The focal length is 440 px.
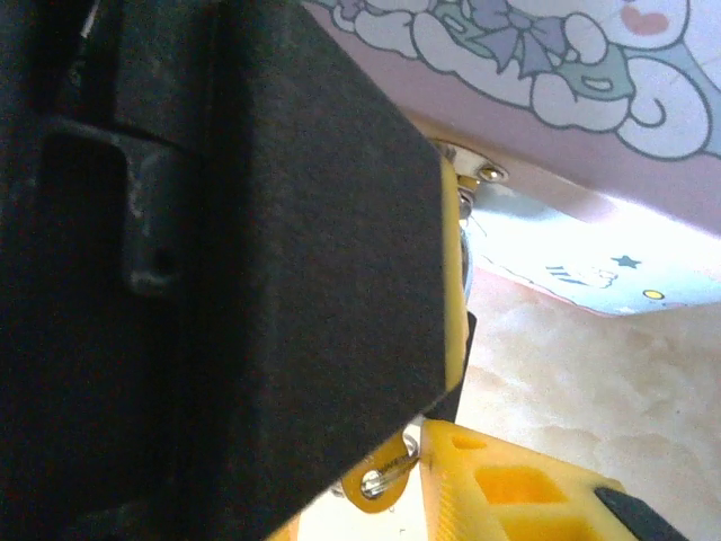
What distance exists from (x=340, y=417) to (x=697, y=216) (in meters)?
0.076

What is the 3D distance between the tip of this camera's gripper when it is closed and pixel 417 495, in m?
0.058

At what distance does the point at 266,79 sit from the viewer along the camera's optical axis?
0.152 feet

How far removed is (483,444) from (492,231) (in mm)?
61

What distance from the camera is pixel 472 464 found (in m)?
0.071

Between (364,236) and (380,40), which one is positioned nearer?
(364,236)

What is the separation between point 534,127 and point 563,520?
6.6cm

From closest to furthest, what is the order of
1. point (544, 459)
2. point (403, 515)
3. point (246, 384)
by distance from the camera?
point (246, 384) → point (544, 459) → point (403, 515)

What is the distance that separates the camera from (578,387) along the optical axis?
0.148 metres

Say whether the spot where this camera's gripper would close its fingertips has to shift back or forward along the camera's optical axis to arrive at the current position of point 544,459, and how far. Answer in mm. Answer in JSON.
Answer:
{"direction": "back", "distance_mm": 20}

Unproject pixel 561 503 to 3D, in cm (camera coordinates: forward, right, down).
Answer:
(6.1, 2.8, 3.2)

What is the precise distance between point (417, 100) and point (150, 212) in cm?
6.0

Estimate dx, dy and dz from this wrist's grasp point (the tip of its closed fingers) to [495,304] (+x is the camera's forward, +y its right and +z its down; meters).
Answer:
(0.057, 0.045, -0.025)

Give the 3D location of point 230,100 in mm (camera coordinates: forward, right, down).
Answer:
(47, -14, -18)

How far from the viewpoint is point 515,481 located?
0.072m

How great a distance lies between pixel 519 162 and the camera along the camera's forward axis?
8.5 cm

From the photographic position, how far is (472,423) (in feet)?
0.468

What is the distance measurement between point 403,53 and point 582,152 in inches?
1.57

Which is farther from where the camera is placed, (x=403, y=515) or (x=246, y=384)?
(x=403, y=515)

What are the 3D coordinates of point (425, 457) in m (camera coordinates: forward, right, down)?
(0.088, 0.013, 0.036)

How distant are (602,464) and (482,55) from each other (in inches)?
5.18

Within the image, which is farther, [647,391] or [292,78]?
[647,391]

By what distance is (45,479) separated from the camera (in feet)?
0.122

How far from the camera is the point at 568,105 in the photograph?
0.085m

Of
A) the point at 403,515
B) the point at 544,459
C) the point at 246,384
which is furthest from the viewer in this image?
the point at 403,515

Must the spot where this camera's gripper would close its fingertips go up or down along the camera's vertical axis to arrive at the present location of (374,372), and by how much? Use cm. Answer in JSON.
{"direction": "up", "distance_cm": 2.4}

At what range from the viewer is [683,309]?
0.510 feet
